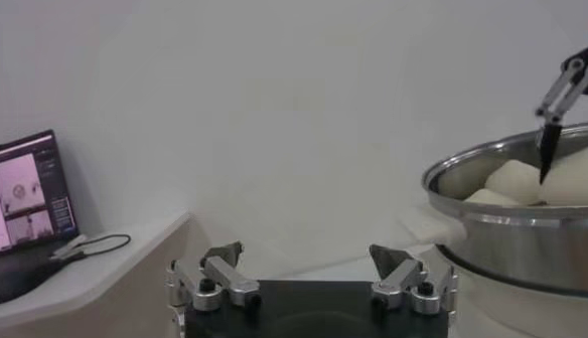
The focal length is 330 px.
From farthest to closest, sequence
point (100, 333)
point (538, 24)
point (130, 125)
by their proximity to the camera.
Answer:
point (100, 333) → point (130, 125) → point (538, 24)

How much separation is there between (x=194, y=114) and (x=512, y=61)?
0.64 metres

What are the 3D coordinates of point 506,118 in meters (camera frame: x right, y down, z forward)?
(0.417, -0.099, 0.643)

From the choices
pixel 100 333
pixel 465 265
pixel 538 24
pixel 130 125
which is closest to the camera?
pixel 465 265

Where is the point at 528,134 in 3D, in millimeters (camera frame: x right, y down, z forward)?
(332, -49, 465)

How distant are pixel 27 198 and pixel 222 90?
51.0 cm

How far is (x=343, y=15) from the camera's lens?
64.7 centimetres

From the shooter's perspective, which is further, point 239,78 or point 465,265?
point 239,78

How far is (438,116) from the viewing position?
2.162ft

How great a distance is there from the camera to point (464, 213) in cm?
31.0

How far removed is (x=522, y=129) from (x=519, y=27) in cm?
19.0

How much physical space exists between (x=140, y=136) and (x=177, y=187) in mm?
140

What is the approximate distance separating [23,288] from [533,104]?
36.57 inches

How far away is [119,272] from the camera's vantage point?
487 mm

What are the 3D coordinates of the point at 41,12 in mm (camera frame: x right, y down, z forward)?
(-547, -339, 711)

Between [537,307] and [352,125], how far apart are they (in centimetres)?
46.1

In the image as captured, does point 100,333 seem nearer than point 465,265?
No

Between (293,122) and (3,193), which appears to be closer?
(293,122)

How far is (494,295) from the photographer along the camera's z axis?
12.24 inches

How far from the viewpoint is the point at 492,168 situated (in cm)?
46.7

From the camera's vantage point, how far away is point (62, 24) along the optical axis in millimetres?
711

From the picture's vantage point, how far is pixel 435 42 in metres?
0.64

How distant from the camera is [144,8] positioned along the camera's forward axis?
68.8cm
